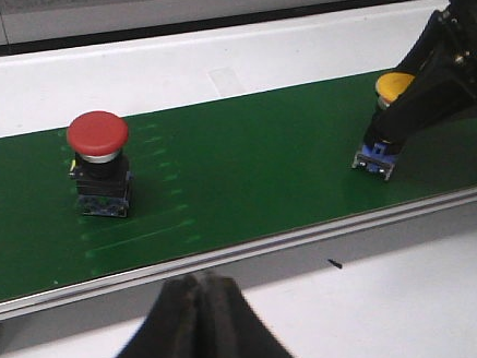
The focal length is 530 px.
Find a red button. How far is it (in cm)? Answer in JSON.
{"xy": [96, 133], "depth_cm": 32.9}
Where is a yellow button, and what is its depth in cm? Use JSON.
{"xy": [392, 84], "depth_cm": 37.4}
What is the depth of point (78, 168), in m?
0.349
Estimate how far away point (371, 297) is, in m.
0.431
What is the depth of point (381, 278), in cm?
44.3
